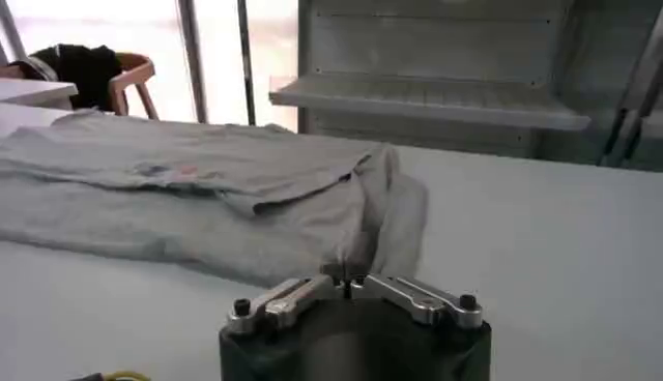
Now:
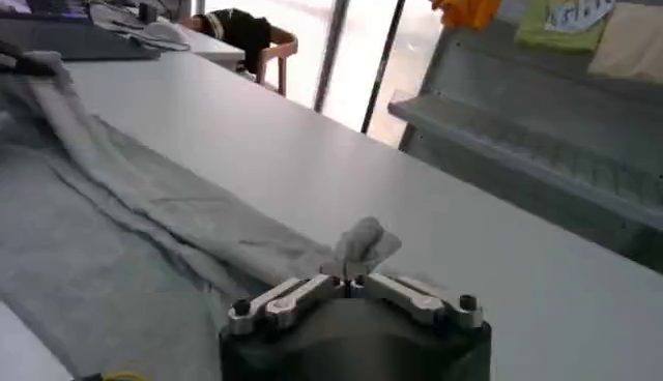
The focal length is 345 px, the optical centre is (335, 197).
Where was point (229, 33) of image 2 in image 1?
[62, 73]
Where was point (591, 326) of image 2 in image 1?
[556, 248]
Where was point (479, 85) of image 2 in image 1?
[352, 49]
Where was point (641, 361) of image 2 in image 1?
[619, 265]
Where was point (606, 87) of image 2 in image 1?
[463, 16]
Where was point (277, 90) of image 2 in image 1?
[146, 117]
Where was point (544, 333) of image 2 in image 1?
[518, 281]
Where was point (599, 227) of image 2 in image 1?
[502, 146]
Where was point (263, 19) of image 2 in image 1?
[103, 47]
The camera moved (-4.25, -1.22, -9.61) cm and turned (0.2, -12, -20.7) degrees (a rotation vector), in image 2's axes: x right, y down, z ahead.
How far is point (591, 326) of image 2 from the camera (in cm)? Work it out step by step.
Same point in image 1: (556, 248)
Lens distortion: small
Without the rotation = (556, 248) rotated by (-0.2, 12, 20.7) degrees = (633, 360)
Disparity in x = 633 - 591 = 42 px
Pixels from centre = 633 - 335 = 298 px
Depth = (focal length * move right - pixels from centre * move ahead) / disparity = (345 * (-4.25) - 298 * (-9.61)) / 42 = (-1466.25 - (-2863.78)) / 42 = 1397.53 / 42 = 33.3 cm
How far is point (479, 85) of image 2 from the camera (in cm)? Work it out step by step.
Same point in image 1: (352, 49)
Lens distortion: small
Without the rotation = (352, 49) rotated by (-0.2, 12, 20.7) degrees = (479, 73)
Disparity in y = 73 - 85 = -12 px
Pixels from centre = 73 - 197 = -124 px
Depth = (focal length * move down - pixels from centre * move ahead) / disparity = (345 * (-1.22) - (-124) * (-9.61)) / (-12) = (-420.9 - 1191.64) / (-12) = -1612.54 / (-12) = 134.4 cm
